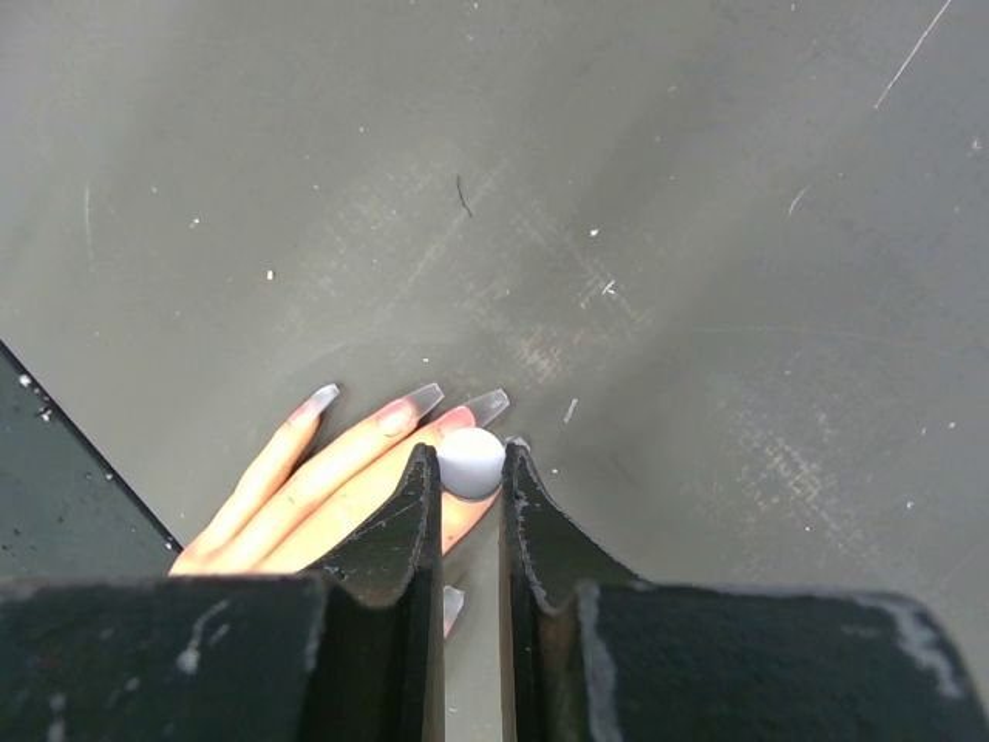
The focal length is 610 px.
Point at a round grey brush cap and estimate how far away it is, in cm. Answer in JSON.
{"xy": [472, 455], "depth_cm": 12.9}
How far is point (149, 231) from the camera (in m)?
0.222
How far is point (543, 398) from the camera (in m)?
0.187
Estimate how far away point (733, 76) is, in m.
0.162
